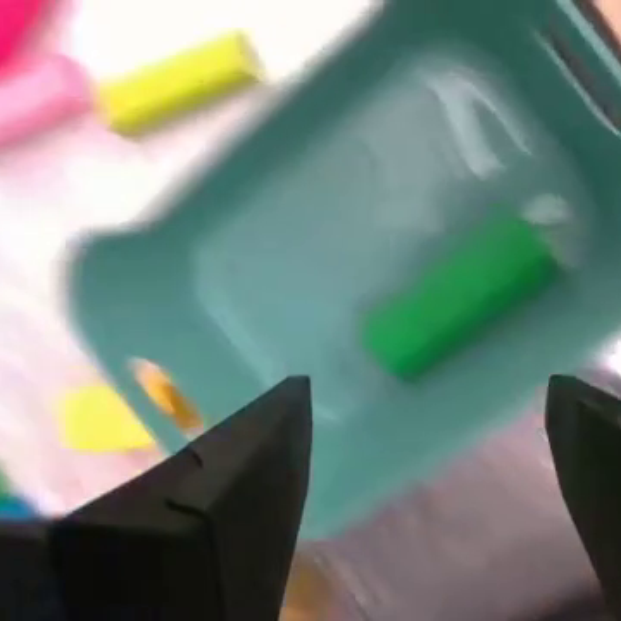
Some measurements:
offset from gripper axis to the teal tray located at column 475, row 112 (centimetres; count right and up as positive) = [+3.9, +5.0]
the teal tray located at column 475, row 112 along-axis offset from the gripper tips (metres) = 0.177
